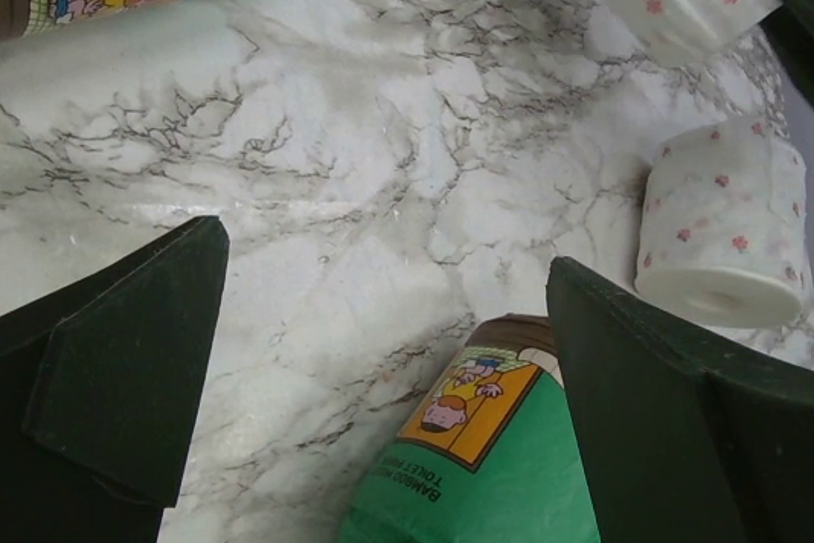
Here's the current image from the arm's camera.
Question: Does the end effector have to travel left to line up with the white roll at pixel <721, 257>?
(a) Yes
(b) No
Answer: b

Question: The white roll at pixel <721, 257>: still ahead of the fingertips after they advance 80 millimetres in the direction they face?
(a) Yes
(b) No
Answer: a

